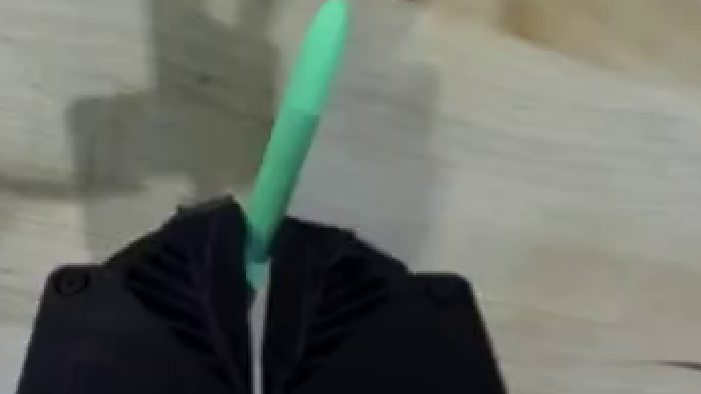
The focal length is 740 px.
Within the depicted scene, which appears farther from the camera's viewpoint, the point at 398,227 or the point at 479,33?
the point at 398,227

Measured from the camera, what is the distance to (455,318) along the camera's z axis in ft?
0.515

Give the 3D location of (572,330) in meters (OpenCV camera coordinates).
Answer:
(0.084, 0.051, 0.300)

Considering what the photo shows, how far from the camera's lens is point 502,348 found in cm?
29.5

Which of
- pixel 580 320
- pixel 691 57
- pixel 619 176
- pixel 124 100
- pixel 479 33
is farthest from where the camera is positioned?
pixel 580 320

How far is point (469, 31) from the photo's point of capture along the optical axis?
0.213 m

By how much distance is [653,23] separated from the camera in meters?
0.230

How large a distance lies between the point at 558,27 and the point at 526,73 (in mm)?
16

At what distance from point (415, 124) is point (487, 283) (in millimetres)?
77

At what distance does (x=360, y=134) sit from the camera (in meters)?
0.222

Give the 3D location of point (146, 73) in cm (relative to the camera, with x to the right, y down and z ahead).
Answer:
(-5.4, -3.3, 19.1)

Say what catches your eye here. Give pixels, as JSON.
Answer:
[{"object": "green pen", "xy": [295, 128]}]

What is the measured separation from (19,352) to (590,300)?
20.7 centimetres

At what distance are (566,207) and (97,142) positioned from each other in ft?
0.516

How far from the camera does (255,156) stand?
0.216 metres

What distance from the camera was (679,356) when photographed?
0.328 meters

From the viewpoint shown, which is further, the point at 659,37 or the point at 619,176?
the point at 619,176

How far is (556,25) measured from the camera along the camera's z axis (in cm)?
22.0
